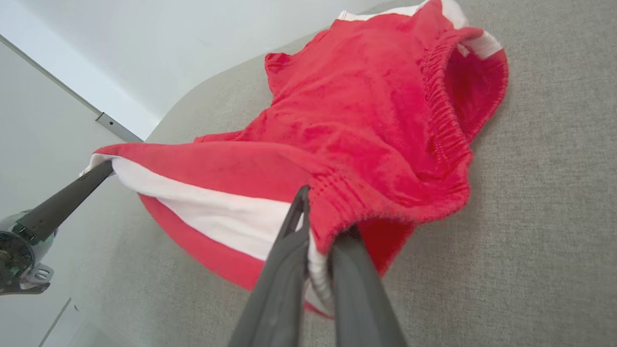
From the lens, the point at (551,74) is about 17.4 cm away.
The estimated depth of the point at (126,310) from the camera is 31.1 cm.
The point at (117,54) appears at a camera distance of 96.9 cm.
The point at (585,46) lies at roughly 17.2 cm from the camera.
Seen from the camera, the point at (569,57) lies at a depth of 17.4 cm.
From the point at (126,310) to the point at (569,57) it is 45.2 cm.
